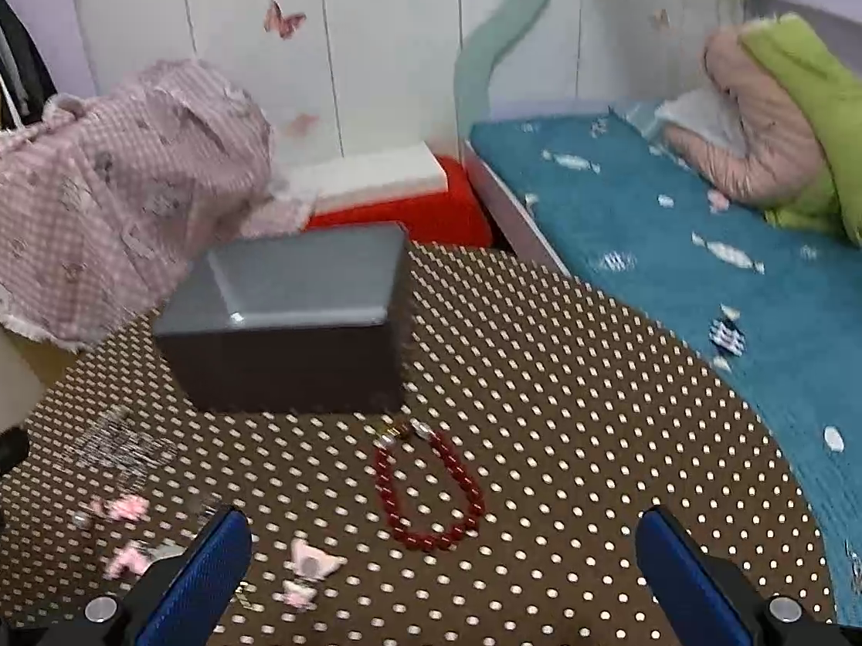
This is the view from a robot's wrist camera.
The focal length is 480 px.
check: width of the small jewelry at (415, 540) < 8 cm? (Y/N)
Y.

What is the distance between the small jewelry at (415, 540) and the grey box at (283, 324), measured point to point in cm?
Taking depth into account, the small jewelry at (415, 540) and the grey box at (283, 324) are 12.2 cm apart.

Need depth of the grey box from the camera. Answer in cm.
The z-distance from the camera to the grey box is 22.5 cm.

